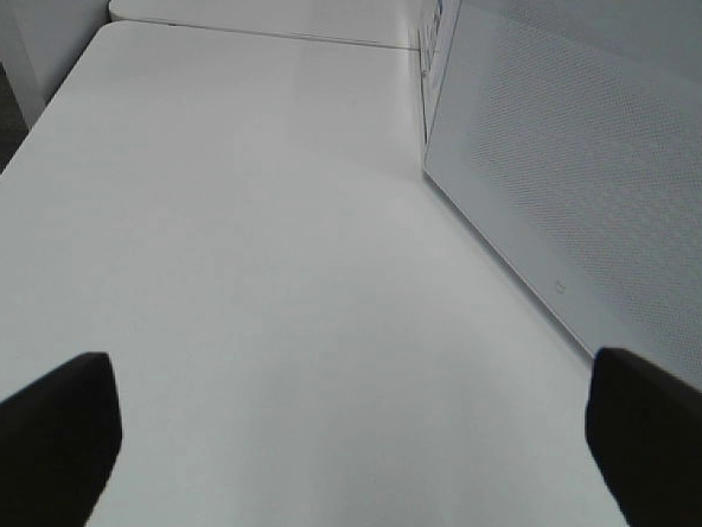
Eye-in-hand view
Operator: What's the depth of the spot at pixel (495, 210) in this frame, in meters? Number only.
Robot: 0.457
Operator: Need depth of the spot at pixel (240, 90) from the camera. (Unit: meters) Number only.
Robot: 0.605
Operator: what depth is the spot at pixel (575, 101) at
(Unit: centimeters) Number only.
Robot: 35.1
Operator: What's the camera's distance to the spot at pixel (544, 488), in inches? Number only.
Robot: 13.9
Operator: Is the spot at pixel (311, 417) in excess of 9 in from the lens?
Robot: Yes
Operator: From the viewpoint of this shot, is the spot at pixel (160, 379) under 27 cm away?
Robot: No
